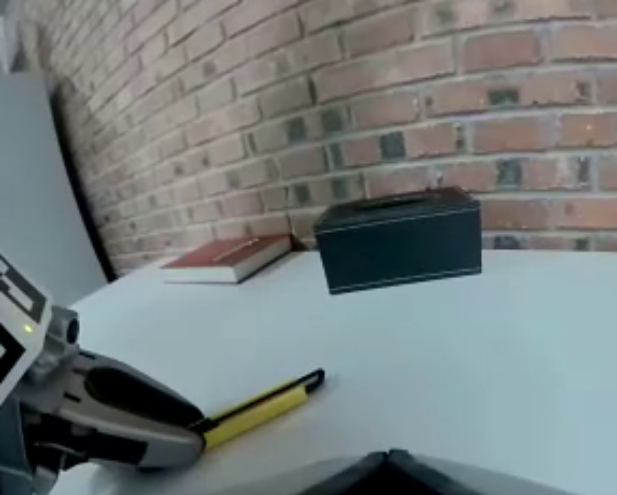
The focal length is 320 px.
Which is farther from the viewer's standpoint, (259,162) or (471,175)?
(259,162)

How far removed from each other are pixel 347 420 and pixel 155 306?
0.47 metres

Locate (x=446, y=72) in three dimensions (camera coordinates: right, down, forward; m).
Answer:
(0.179, -0.252, 0.405)

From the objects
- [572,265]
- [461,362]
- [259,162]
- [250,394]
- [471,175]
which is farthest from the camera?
[259,162]

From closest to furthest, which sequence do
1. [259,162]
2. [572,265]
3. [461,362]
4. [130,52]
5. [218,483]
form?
[218,483] → [461,362] → [572,265] → [259,162] → [130,52]

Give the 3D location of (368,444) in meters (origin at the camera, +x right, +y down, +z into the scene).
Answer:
(0.035, 0.129, 0.188)

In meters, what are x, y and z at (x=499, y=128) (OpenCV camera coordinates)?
(0.253, -0.173, 0.387)

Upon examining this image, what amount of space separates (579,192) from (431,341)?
0.31 meters

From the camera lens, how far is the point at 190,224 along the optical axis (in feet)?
2.82

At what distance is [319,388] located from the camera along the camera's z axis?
25.8cm

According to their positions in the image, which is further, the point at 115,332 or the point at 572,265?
the point at 115,332

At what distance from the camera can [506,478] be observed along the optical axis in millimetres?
126

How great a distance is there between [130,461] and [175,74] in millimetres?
762

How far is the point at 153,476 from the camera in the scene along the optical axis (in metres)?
0.21

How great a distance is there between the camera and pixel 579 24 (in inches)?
11.03

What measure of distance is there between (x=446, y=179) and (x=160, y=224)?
2.618 feet

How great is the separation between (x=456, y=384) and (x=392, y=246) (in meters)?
0.20

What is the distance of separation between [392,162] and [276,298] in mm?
274

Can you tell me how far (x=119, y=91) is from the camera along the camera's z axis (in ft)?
2.80

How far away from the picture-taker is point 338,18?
1.528 feet

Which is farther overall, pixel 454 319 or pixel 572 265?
pixel 572 265

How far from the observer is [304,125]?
569 millimetres

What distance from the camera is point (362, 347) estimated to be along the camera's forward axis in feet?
0.97
